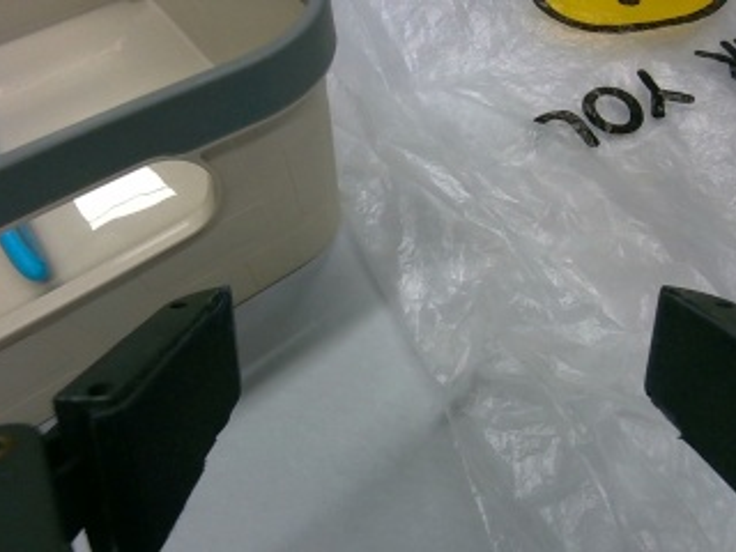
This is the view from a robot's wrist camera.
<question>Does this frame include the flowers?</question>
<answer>Nope</answer>
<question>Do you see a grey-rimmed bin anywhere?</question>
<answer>Yep</answer>
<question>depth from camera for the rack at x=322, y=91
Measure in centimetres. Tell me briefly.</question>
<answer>I can't see the rack here.</answer>
